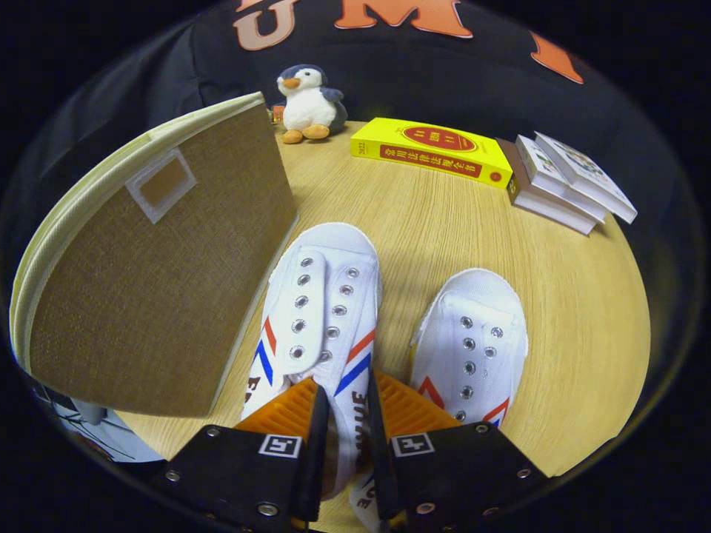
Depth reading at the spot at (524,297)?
0.198 m

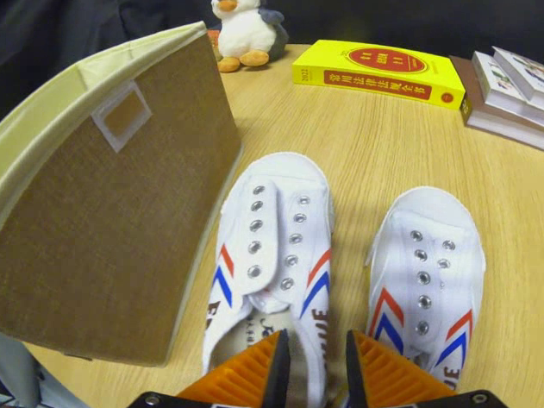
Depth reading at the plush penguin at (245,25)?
0.422 m

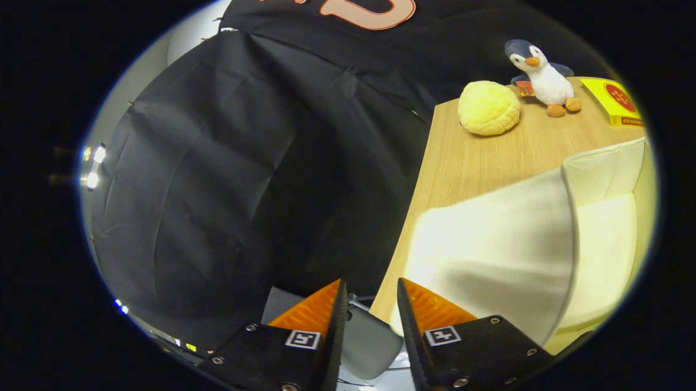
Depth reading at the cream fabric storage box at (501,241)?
0.280 m

